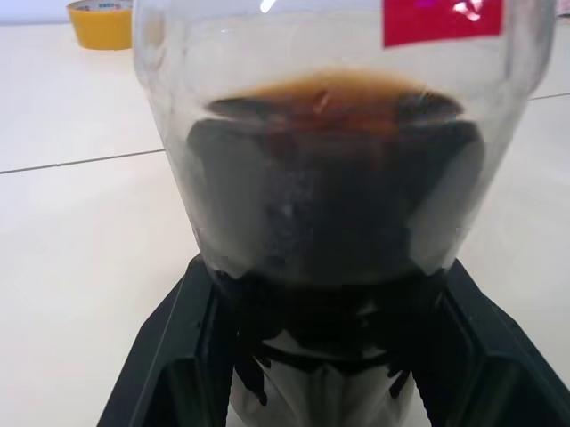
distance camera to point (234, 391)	8.0 centimeters.
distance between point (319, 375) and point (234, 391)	2.5 centimeters.
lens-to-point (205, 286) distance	6.9 centimeters.
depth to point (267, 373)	7.0 centimeters.
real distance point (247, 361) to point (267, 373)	0.5 centimeters.
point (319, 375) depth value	6.5 centimeters.
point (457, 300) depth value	6.7 centimeters.
